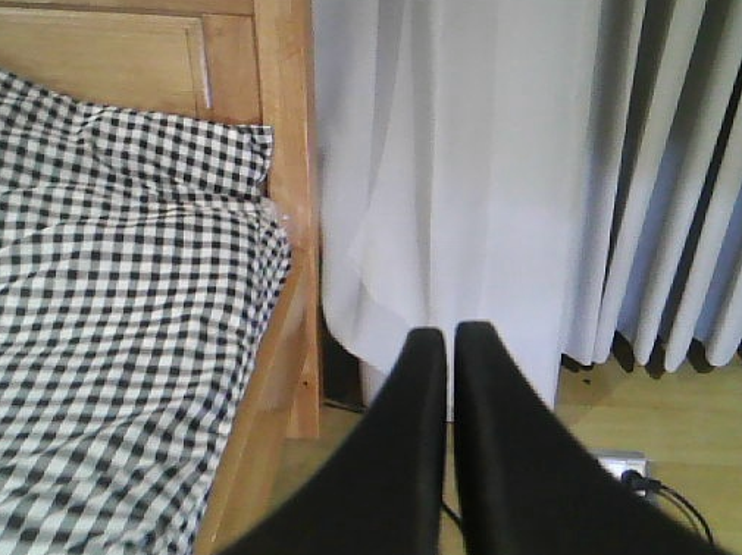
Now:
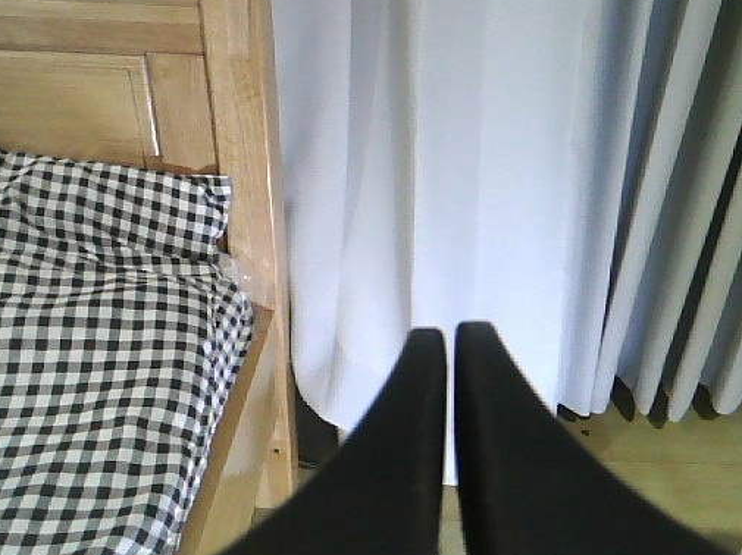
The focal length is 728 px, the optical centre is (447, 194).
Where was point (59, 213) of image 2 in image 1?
[125, 154]
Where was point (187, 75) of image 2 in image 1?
[237, 35]
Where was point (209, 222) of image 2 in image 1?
[253, 166]
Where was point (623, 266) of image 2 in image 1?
[623, 222]
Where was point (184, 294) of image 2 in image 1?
[235, 222]
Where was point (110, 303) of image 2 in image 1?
[173, 225]
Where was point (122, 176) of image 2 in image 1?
[179, 124]
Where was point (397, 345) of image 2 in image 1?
[416, 287]
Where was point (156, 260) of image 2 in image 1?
[208, 197]
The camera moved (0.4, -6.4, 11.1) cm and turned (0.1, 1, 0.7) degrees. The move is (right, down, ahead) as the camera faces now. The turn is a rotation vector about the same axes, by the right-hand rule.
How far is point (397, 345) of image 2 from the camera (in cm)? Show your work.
Match in image 1: (416, 287)
Lens distortion: small
Without the rotation = (416, 287) rotated by (-0.1, -1, -0.7) degrees = (404, 289)
Parallax in y = 289 - 345 = -56 px
Pixels from centre = 289 - 194 = 95 px
Depth = (focal length × move down - pixels from centre × move ahead) / parallax = (728 × (-6.4) - 95 × 11.1) / (-56) = (-4659.2 - 1054.5) / (-56) = -5713.7 / (-56) = 102.0 cm
